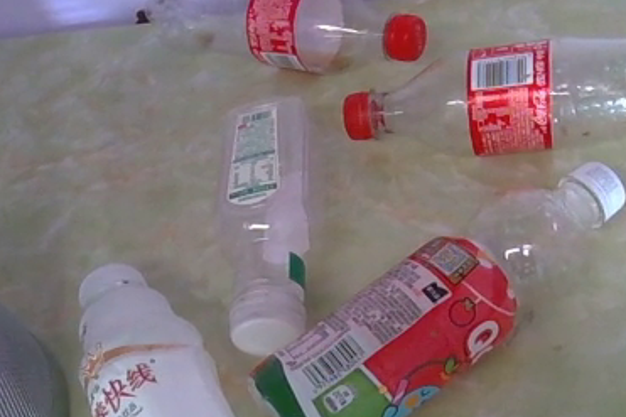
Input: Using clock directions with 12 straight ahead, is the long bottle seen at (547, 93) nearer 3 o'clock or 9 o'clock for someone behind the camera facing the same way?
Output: 3 o'clock
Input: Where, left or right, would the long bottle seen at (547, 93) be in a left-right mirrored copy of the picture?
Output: left
